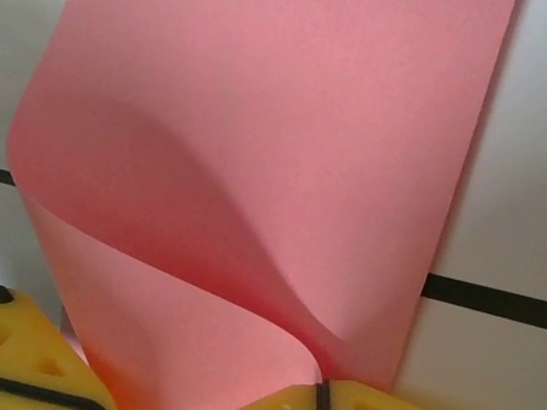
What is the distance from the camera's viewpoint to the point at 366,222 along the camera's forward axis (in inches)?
3.52

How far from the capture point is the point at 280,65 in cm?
9.6

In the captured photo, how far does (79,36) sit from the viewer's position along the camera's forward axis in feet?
0.42

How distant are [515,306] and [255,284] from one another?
1.83 inches

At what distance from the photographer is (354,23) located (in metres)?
0.09

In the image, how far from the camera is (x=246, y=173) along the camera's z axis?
103mm

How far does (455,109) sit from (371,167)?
0.052ft

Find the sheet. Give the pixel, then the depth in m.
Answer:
(284, 77), 0.096 m

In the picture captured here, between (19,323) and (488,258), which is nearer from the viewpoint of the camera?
(488,258)

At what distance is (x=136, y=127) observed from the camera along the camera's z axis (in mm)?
120

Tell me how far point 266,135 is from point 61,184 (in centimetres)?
6.2

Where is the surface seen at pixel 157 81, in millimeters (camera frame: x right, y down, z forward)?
(-23, -25, 114)

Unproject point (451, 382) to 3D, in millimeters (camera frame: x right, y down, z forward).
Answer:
(28, 28, 85)

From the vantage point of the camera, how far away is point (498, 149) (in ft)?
0.25

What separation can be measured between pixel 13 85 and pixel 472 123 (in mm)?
127

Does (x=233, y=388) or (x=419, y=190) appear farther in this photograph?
(x=233, y=388)

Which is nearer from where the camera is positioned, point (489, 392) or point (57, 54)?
point (489, 392)

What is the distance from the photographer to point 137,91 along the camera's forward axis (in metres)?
0.12
